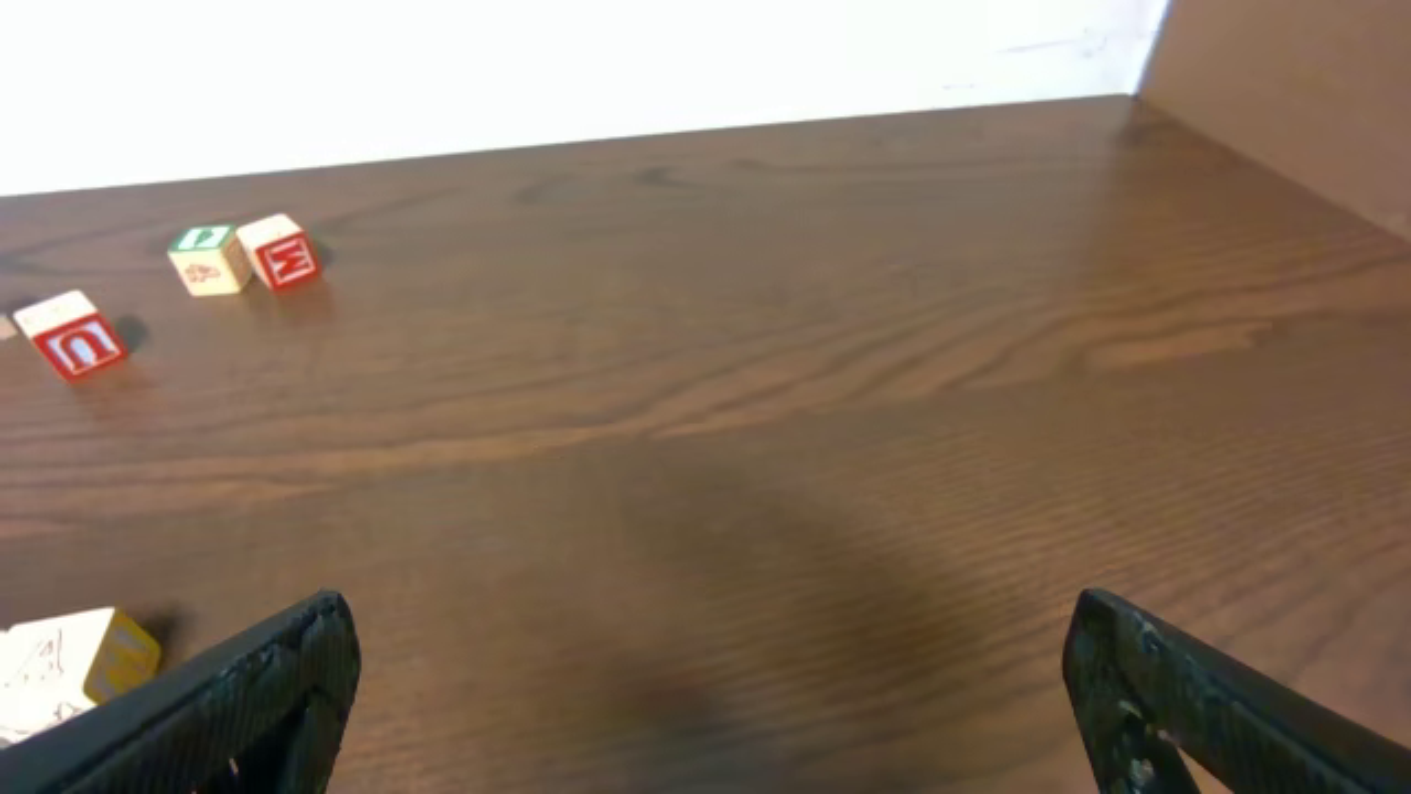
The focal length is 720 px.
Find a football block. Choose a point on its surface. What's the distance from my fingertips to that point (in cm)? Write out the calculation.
Where the fingertips would meet: pixel (697, 656), depth ≈ 9.5 cm
Football block: pixel (276, 243), depth ≈ 40.5 cm
Ahead = object depth − fingertip depth = 40.5 − 9.5 = 31.0 cm
Right of the fingertips ≈ -24.1 cm
Down from the fingertips ≈ -12.1 cm
Total distance = √(ahead² + right² + down²) = √(31.0² + (-24.1)² + (-12.1)²) = 41.1 cm
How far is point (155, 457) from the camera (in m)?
0.32
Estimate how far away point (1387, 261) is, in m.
0.43
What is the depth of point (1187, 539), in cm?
28.2
